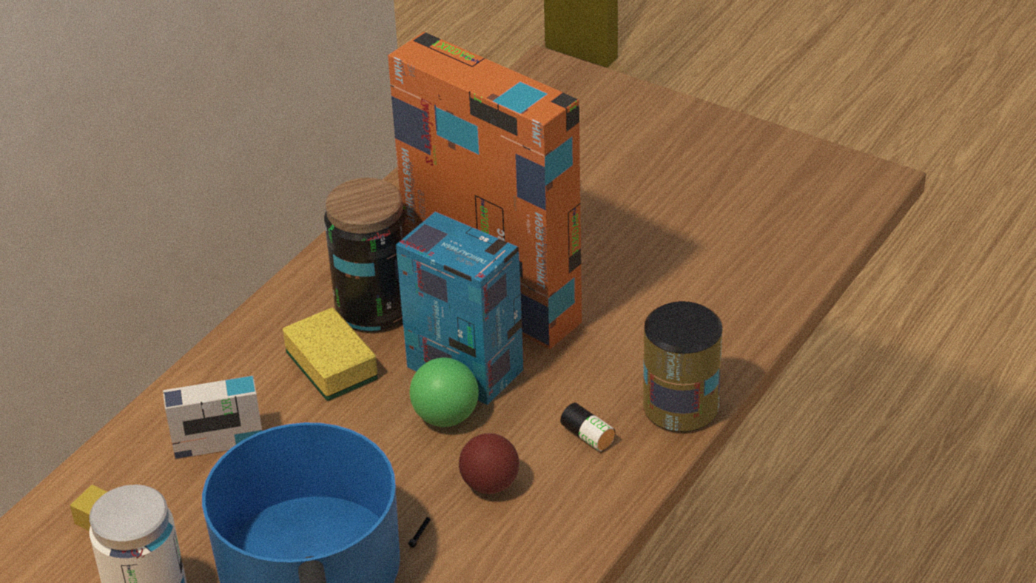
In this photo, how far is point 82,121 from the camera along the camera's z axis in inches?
83.00

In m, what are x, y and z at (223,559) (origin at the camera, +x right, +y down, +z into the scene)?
(-0.256, 0.233, 1.712)

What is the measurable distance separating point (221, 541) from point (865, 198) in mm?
865

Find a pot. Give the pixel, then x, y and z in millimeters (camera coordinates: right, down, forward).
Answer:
[303,508], at (-200, 203, 1842)

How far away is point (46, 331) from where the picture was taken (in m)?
2.17

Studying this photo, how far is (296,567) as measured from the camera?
5.491 ft

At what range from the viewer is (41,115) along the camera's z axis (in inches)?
80.67

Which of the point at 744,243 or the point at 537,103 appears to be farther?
the point at 744,243

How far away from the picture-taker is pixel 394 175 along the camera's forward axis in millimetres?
2241

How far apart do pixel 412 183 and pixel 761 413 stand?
55.01 inches

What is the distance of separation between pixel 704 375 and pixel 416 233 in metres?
0.31

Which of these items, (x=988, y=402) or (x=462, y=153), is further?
(x=988, y=402)

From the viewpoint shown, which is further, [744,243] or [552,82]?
[552,82]

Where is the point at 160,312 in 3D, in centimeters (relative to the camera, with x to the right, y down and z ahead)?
(-42.4, 2.5, 234.6)

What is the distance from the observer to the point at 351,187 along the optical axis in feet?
6.52

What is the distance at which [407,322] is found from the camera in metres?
1.95

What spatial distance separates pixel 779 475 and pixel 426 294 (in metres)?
1.39

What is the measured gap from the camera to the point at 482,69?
1.90 meters
